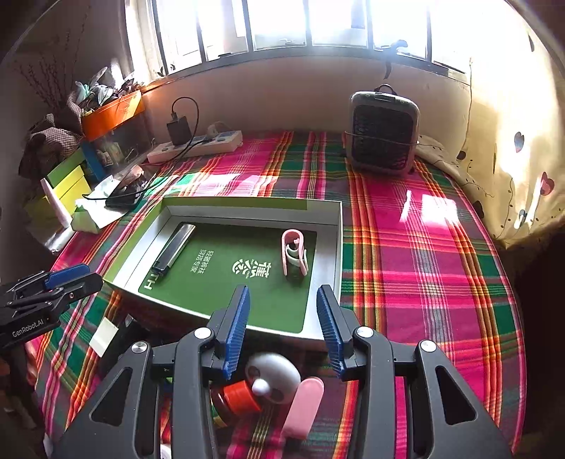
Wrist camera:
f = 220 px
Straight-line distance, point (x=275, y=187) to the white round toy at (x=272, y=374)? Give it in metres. 0.254
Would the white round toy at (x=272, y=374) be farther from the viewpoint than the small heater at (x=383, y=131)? No
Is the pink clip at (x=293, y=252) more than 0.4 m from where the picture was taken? No
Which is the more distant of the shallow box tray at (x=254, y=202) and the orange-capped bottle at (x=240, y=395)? shallow box tray
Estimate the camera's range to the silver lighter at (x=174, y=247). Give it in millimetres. 237
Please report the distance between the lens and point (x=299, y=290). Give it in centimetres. 19.7
